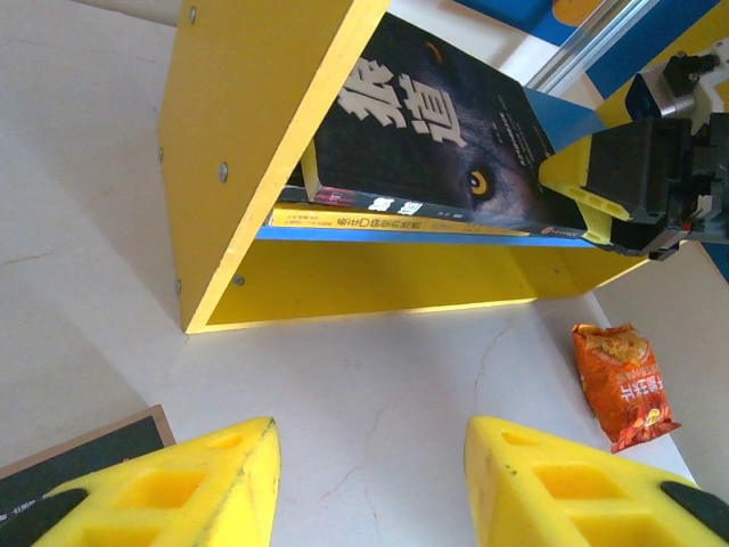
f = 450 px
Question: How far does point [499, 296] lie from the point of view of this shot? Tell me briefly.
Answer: Looks like 50.7 cm.

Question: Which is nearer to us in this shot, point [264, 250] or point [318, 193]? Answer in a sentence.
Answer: Point [318, 193] is nearer.

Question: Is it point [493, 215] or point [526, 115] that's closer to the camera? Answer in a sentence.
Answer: Point [493, 215] is nearer the lens.

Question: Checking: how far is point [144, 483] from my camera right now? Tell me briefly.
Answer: 6.9 cm.

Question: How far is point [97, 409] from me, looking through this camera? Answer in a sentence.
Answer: It's 27.5 cm away.

